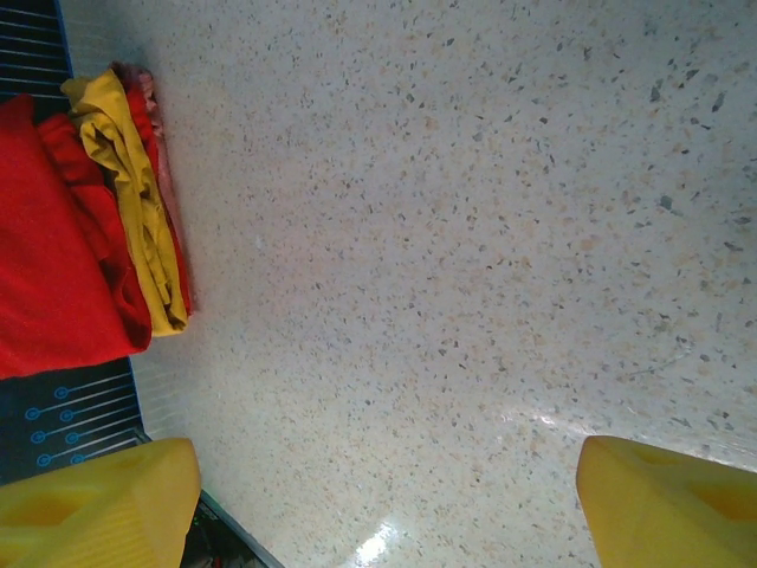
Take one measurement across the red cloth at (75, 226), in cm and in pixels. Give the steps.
Actual span ≈ 19.0 cm
Opposite edges: (75, 139), (75, 366)
Span in the image = 366 - 139 = 227 px
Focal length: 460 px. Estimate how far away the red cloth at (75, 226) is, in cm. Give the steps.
Distance from the camera = focal length · actual span / span in the image = 460 · 19.0 / 227 = 38.5 cm
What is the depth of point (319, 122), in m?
0.25
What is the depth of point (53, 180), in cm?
36.1
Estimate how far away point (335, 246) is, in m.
0.26
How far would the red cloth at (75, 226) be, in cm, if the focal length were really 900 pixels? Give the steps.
Distance from the camera = focal length · actual span / span in the image = 900 · 19.0 / 227 = 75.3 cm
